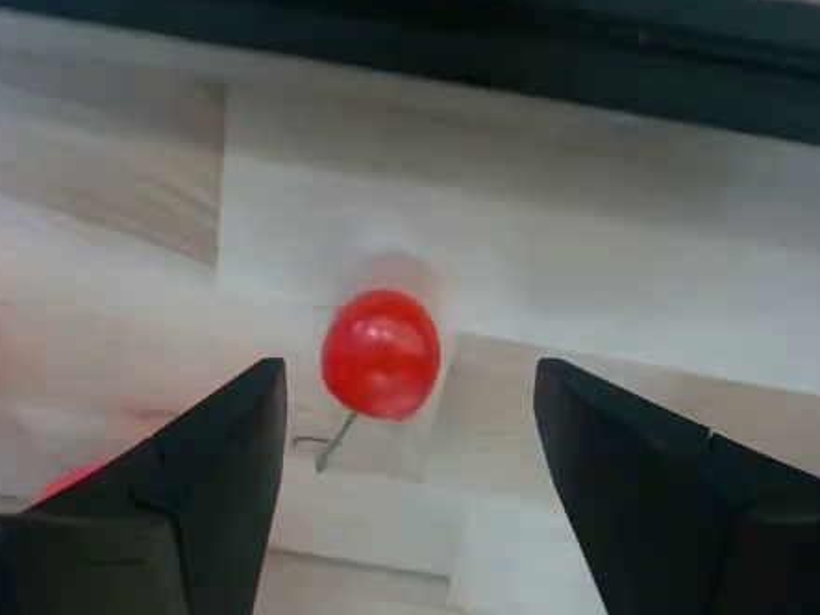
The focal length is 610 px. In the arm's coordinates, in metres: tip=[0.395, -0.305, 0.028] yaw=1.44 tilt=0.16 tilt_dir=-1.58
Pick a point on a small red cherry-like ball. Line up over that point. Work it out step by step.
Small red cherry-like ball: at (380, 352)
Going straight down, the gripper lands at: (430, 356)
Offset right in the image ≈ -0.009 m
Offset up in the image ≈ 0.002 m
Image right, in the arm's axes = (cos(yaw), sin(yaw)) = (cos(1.44), sin(1.44)) = (0.130, 0.991)
Image up, in the arm's axes = (-sin(yaw), cos(yaw)) = (-0.991, 0.130)
Move = offset right · image right + offset up · image up = -0.009 · (0.130, 0.991) + 0.002 · (-0.991, 0.130) = (-0.003, -0.009) m
Target = tip + move = (0.395, -0.305) + (-0.003, -0.009) = (0.392, -0.314) m
Distance to move = √((-0.003)² + (-0.009)²) = 0.009 m
Already lined up (within 0.02 m)? 0.009 < 0.02, so yes
